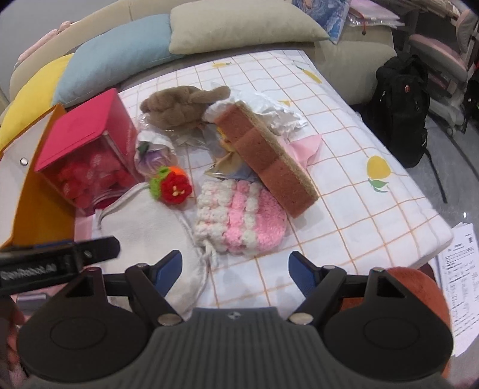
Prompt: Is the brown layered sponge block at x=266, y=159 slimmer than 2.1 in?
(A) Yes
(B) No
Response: A

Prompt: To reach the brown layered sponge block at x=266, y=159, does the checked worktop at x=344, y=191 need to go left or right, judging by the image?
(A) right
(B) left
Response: B

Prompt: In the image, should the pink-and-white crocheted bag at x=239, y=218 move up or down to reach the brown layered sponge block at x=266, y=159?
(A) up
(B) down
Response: A

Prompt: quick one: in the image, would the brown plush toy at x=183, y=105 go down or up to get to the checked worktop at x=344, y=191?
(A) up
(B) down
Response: B

